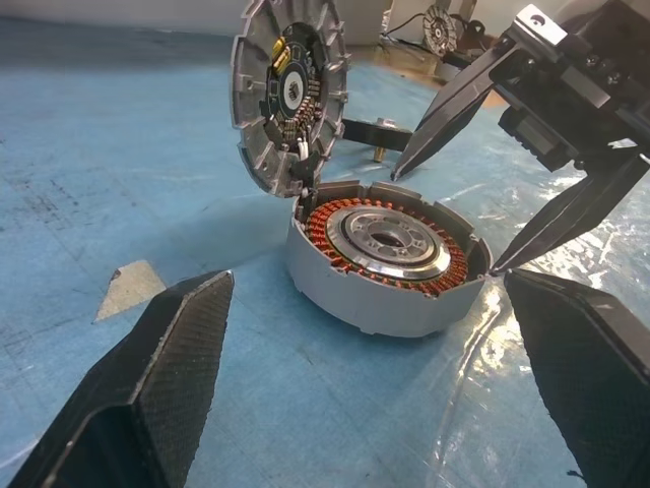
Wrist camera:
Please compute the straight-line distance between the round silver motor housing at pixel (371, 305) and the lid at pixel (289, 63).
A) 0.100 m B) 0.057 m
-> A) 0.100 m
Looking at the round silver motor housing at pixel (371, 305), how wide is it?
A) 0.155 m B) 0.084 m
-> B) 0.084 m
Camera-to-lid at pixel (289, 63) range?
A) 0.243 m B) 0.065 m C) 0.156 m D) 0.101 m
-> C) 0.156 m
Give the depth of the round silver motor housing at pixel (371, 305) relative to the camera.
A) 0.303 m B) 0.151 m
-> B) 0.151 m
